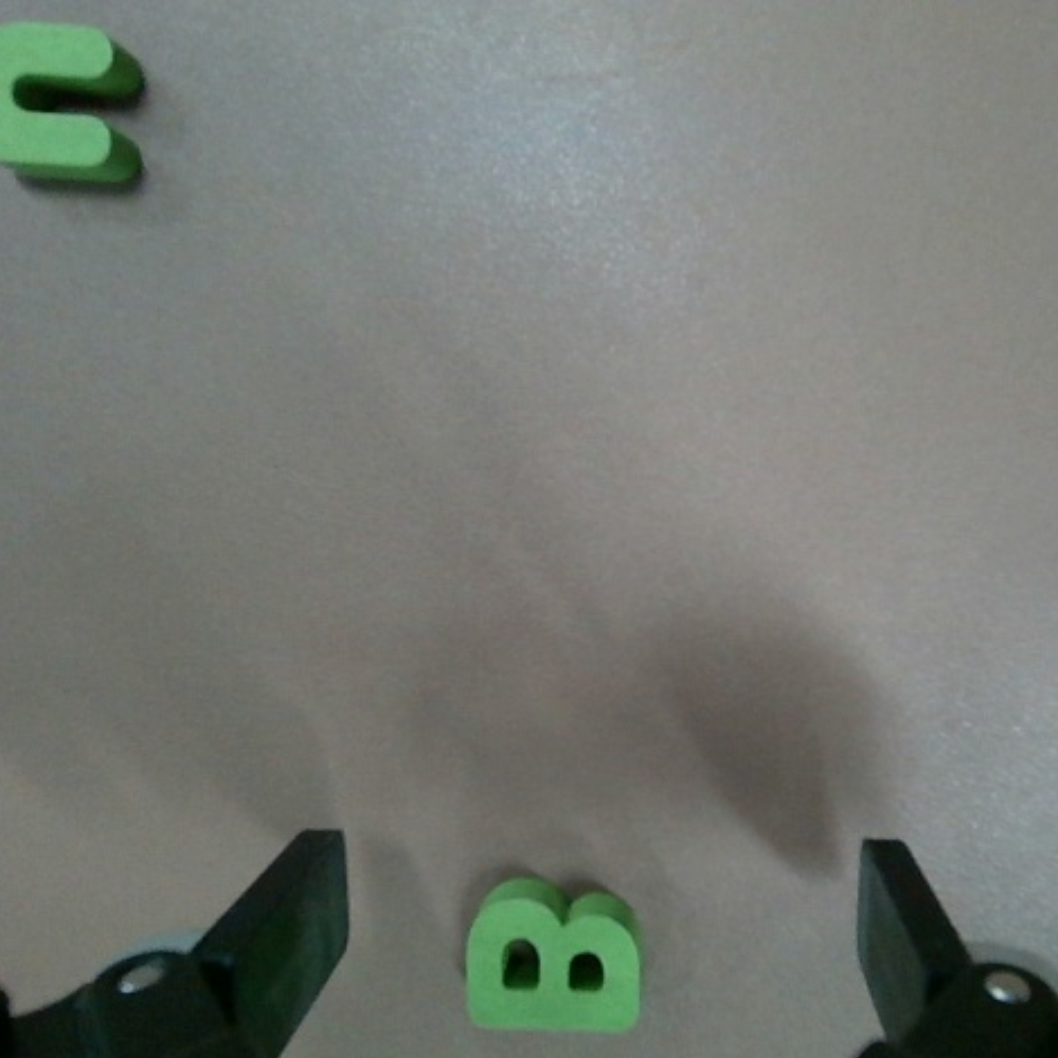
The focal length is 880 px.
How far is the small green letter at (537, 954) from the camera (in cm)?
15.8
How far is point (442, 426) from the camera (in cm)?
15.6
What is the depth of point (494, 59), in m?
0.15
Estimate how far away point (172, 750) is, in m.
0.16
